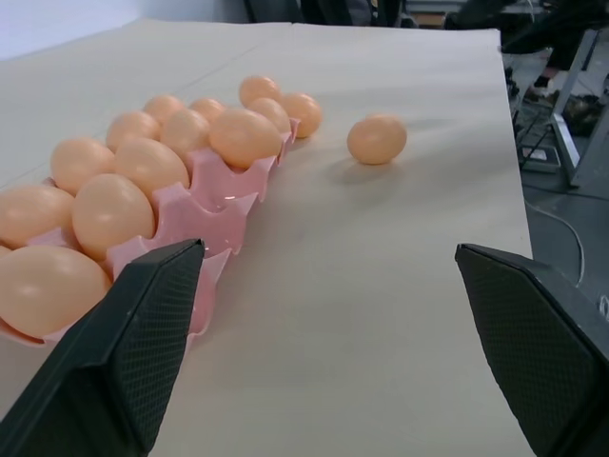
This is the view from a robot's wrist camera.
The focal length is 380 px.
Determine whether the lone egg is wider than 2.7 centimetres. True or false?
True.
From the camera, how far is the lone egg? Measure in cm. A rough figure will do. Write numbers in words.
Twenty-six centimetres.
